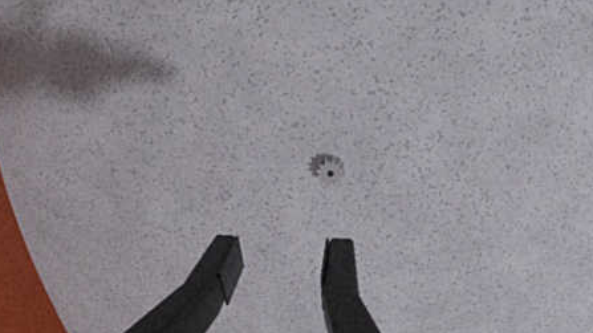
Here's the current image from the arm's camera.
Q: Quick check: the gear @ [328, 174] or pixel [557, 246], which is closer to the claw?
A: the gear @ [328, 174]
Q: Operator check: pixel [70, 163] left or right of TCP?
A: left
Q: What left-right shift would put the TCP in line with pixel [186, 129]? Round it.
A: left: 5 inches
